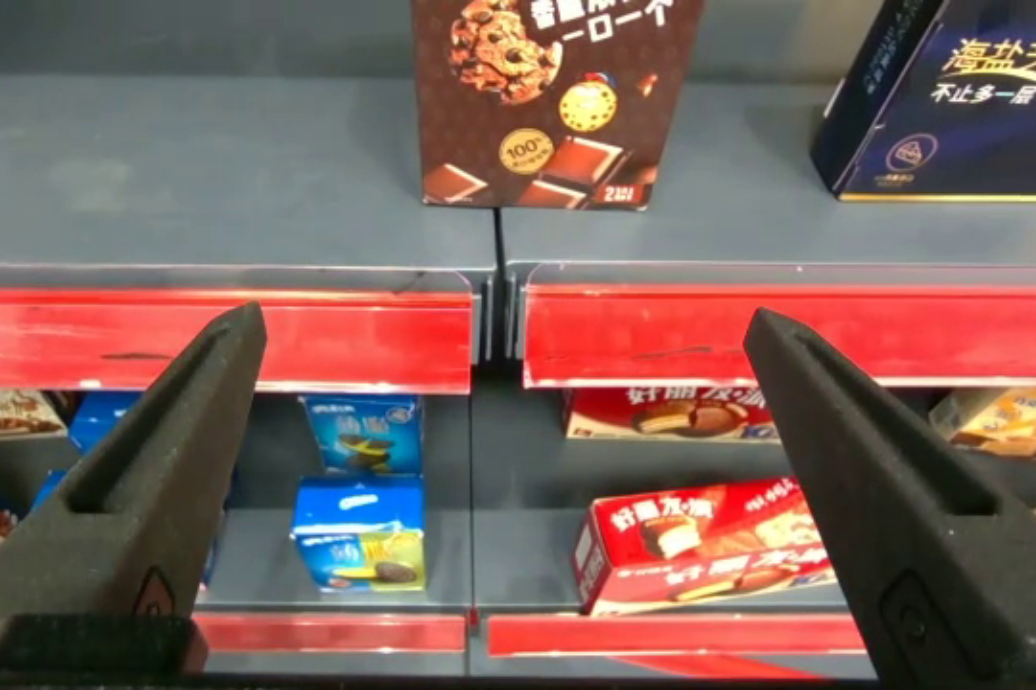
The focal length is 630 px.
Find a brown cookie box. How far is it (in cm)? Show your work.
Location: (624, 48)
Opposite edges: (419, 104), (674, 104)
Size in the image = 674 − 419 = 255 px
Actual size ≈ 8.3 cm
Depth = focal length × actual size / size in the image = 630 × 8.3 / 255 = 20.5 cm
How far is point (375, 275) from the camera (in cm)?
22.0
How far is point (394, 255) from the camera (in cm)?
22.4
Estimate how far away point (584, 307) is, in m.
0.217
